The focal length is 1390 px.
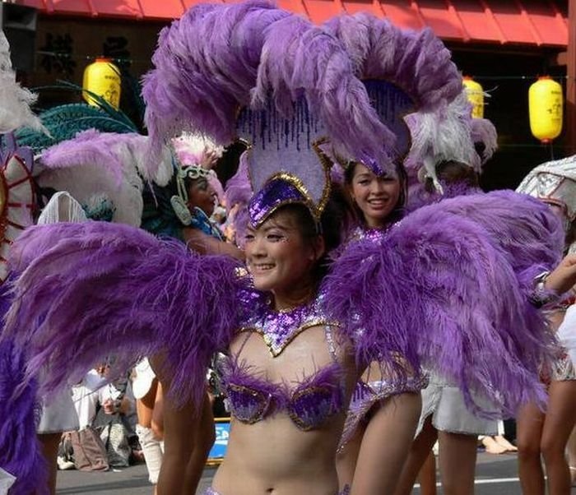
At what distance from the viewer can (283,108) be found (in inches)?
147

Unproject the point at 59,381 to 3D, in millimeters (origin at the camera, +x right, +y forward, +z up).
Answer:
(-621, 3795, -364)

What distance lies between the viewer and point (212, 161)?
21.2 feet

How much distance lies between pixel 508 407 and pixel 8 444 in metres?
2.06

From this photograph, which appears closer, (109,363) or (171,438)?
(109,363)

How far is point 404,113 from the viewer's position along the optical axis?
4.26m

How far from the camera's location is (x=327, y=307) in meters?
3.74

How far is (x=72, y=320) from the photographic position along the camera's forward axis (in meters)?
3.75

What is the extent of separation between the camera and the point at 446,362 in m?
3.53

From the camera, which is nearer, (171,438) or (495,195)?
(495,195)

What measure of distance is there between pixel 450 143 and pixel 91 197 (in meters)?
1.51

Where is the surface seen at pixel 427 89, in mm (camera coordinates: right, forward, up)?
(416, 4160, 473)

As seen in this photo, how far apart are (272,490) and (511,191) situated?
106 cm

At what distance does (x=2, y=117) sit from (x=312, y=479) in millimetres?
2018

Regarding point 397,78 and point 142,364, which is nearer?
point 397,78

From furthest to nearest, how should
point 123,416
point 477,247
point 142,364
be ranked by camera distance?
point 123,416, point 142,364, point 477,247

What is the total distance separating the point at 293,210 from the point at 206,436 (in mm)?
2470

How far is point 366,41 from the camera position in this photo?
159 inches

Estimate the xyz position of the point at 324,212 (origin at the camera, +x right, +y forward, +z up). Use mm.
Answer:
(101, 3865, 97)

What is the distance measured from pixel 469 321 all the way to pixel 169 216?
2.65m

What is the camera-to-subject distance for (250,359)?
377cm

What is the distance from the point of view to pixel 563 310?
19.0ft

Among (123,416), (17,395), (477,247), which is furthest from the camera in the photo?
(123,416)
